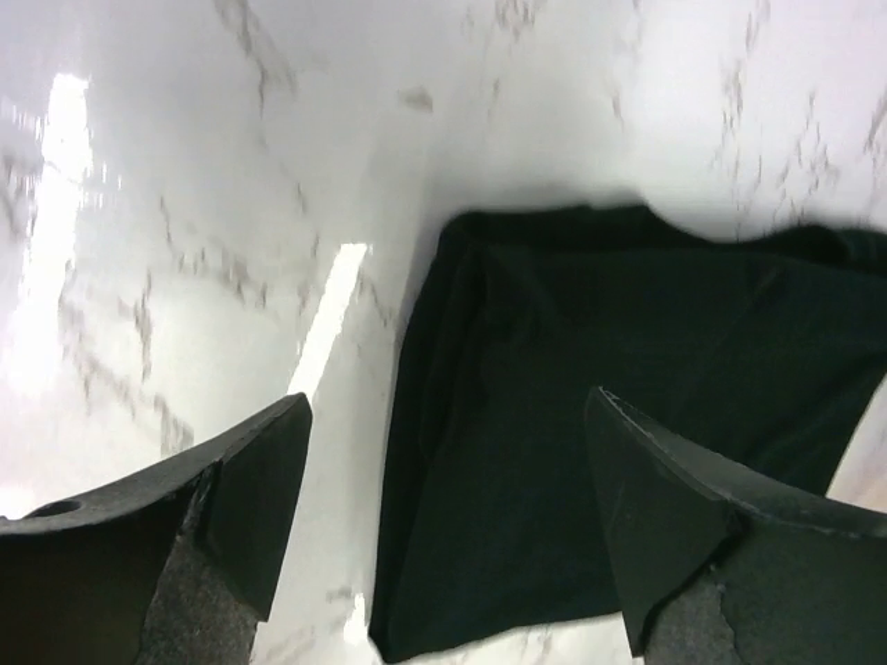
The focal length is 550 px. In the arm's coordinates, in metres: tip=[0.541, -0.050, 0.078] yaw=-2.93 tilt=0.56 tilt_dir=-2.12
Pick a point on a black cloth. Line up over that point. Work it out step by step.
Black cloth: pixel (746, 345)
Where the gripper would land: (380, 314)
Offset right in the picture ≈ 0.166 m
Offset up in the picture ≈ -0.037 m
Picture right, in the arm's axes = (cos(yaw), sin(yaw)) = (cos(-2.93), sin(-2.93)) = (-0.978, -0.210)
Picture up, in the arm's axes = (-sin(yaw), cos(yaw)) = (0.210, -0.978)
Move = offset right × picture right + offset up × picture up = 0.166 × (-0.978, -0.210) + (-0.037) × (0.210, -0.978) = (-0.170, 0.001) m
Goal = tip + move = (0.541, -0.050) + (-0.170, 0.001) = (0.371, -0.049) m
Distance to move = √((-0.170)² + 0.001²) = 0.170 m
Lined up before the move (within 0.02 m)? 0.170 ≥ 0.02, so no
